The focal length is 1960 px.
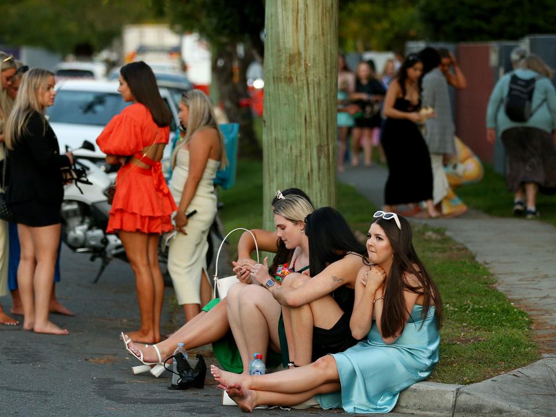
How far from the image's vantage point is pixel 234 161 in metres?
16.7

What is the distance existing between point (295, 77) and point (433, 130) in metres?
9.37

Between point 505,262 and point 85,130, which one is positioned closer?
point 505,262

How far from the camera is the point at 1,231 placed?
15.1 meters

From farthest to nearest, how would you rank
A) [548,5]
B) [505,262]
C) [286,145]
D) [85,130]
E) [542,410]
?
1. [548,5]
2. [85,130]
3. [505,262]
4. [286,145]
5. [542,410]

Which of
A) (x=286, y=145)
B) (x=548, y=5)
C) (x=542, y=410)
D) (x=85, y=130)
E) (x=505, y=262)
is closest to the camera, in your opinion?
(x=542, y=410)

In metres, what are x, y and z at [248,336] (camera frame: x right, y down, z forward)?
(-0.18, 0.75, 11.53)

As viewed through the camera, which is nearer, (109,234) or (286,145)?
(286,145)

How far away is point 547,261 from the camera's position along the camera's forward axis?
16.8 meters

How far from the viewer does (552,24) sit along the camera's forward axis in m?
38.6

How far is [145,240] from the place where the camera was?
1408 centimetres

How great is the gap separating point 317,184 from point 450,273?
2.78 metres

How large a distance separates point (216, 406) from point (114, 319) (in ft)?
16.7

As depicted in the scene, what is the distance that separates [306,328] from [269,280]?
0.59 m

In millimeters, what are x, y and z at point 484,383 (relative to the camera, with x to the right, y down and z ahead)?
(1116, 944, 10599)

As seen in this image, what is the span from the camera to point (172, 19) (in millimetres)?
43459

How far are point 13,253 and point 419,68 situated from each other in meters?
6.69

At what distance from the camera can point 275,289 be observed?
36.3ft

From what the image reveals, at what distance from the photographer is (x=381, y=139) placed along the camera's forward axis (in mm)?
22083

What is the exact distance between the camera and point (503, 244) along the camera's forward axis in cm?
1869

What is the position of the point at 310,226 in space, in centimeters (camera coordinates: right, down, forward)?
(19, 10, 1110)

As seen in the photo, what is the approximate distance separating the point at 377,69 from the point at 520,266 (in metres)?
49.0

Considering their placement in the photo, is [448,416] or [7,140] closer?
[448,416]
